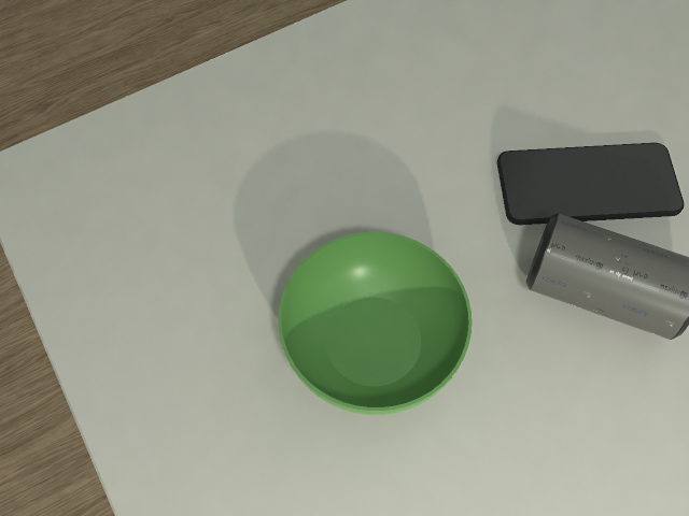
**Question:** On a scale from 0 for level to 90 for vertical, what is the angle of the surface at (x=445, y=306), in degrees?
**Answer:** 54

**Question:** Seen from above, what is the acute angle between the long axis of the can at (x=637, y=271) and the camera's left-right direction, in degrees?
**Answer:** 23

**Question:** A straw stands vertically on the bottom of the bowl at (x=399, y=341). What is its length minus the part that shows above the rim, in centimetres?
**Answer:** 5

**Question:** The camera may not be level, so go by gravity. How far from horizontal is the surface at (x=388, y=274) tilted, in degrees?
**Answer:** 43

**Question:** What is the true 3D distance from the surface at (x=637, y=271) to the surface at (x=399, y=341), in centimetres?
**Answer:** 19

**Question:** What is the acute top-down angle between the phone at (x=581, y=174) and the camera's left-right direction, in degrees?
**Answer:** 3

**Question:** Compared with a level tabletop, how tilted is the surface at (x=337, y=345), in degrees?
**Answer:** 0

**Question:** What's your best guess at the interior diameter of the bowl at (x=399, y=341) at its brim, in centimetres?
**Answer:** 14

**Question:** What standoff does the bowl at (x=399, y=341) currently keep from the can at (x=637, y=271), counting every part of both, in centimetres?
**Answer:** 6

